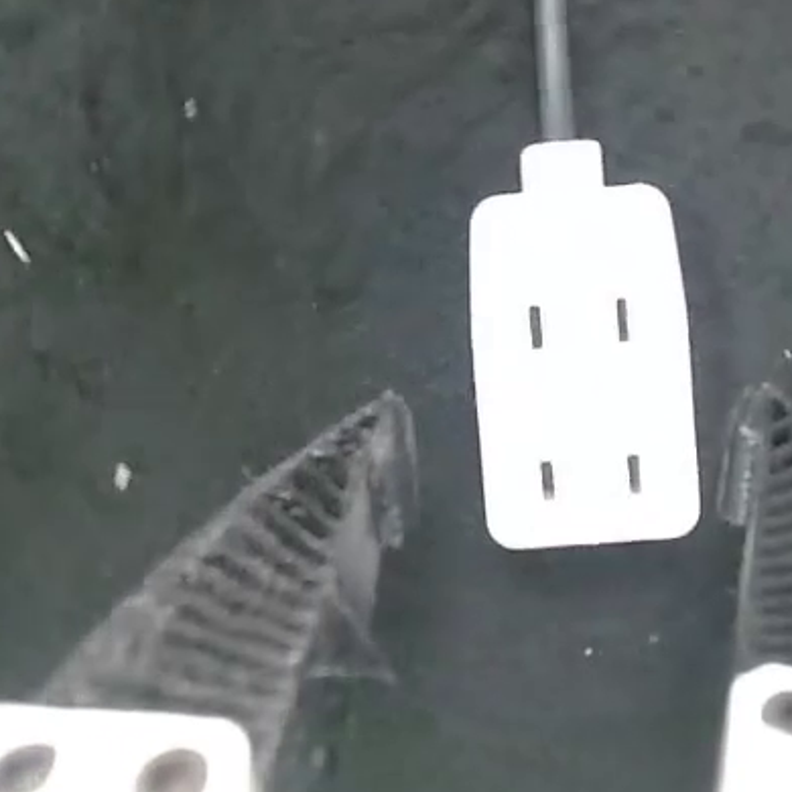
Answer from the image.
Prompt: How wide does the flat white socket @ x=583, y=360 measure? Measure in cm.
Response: Probably around 3.0 cm.

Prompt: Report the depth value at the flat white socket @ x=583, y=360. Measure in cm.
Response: The depth is 12.8 cm.

